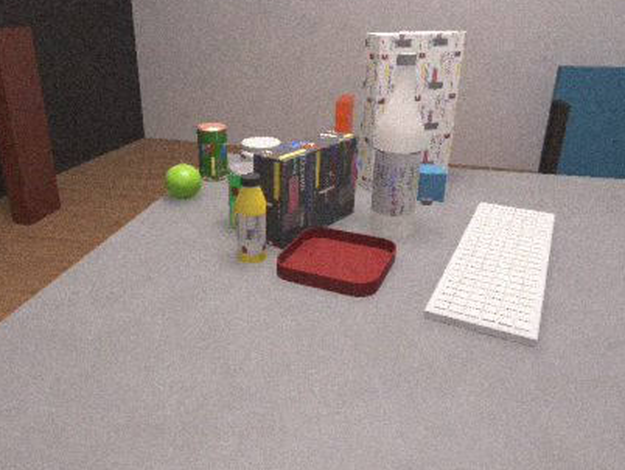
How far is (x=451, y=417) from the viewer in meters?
0.53

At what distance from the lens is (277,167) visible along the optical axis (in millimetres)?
803

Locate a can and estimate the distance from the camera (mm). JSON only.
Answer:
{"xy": [212, 151], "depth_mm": 1130}

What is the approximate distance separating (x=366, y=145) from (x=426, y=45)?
22.5 cm

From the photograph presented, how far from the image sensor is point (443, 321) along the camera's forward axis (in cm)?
67.6

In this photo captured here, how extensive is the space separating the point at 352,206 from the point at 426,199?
0.556 ft

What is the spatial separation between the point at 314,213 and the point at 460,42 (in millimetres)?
484

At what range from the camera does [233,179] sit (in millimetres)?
878

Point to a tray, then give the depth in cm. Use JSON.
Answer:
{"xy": [338, 260], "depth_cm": 82.0}

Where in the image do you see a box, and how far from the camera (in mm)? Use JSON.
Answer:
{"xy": [307, 184], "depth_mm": 858}

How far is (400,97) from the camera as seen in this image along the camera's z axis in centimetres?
83.4

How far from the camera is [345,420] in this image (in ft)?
1.70

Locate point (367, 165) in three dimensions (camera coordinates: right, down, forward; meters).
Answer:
(0.116, -0.146, 1.103)

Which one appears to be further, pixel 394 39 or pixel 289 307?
pixel 394 39

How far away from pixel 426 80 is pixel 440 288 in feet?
1.68

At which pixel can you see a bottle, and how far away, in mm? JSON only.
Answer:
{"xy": [397, 156], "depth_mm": 852}

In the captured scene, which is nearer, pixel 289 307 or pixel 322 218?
pixel 289 307

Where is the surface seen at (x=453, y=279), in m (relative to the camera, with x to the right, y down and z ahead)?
(0.195, 0.061, 0.749)

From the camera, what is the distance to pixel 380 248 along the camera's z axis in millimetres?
863

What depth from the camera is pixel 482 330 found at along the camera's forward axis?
65.8cm
